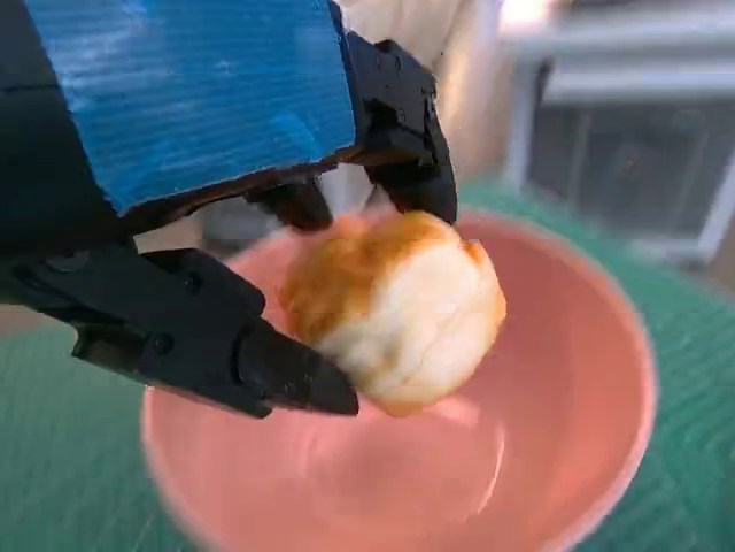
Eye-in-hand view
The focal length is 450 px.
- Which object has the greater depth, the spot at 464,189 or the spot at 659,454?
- The spot at 464,189.
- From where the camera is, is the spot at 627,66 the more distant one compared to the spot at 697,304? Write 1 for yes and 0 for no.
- 1
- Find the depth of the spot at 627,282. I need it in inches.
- 13.5 inches.
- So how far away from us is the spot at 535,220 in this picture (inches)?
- 16.8 inches.
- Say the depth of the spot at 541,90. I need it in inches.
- 35.2 inches.
